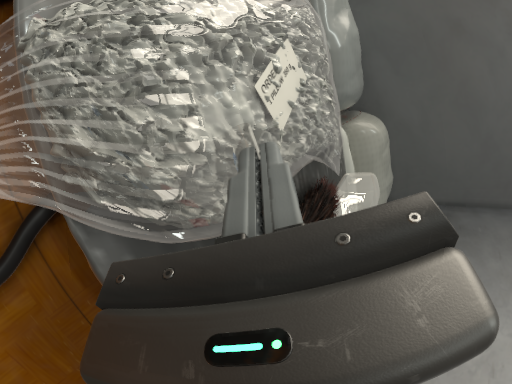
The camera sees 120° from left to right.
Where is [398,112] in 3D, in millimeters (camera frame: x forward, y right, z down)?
(866, 599, -334)

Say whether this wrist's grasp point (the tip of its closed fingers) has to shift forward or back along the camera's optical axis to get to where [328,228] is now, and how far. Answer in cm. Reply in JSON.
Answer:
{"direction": "back", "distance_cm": 8.9}

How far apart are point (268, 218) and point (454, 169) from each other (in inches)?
43.90

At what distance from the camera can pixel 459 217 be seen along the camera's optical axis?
78.1cm

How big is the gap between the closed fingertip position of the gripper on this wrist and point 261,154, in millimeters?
18

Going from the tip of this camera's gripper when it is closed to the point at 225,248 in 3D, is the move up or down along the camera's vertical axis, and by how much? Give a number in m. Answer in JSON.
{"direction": "down", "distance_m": 0.037}

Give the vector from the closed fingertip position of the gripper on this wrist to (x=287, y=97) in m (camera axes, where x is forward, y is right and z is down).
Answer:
(0.163, 0.040, -0.108)

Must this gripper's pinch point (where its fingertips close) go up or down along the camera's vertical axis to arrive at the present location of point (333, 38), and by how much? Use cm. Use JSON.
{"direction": "up", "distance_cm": 41.9}

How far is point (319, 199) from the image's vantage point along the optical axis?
0.41 m

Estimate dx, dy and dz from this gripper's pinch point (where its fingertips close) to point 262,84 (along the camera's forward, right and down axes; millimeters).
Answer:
(113, 4, -104)

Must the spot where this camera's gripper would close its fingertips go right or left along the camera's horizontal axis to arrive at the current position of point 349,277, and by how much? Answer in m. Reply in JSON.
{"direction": "right", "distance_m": 0.018}

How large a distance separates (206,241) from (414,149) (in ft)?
3.27

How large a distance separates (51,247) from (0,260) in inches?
4.07

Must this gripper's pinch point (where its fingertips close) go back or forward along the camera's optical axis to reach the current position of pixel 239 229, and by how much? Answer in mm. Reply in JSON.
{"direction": "back", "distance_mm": 60}

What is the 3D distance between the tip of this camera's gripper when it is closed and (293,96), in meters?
0.22

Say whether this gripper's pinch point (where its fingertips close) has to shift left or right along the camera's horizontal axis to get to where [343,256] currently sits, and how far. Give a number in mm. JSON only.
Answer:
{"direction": "right", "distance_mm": 17}

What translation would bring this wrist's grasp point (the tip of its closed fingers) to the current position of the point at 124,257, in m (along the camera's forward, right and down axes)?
(0.038, -0.120, 0.079)

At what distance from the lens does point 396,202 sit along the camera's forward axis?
6.1 centimetres

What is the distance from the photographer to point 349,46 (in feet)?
1.98

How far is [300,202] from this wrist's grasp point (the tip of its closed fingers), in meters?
0.30
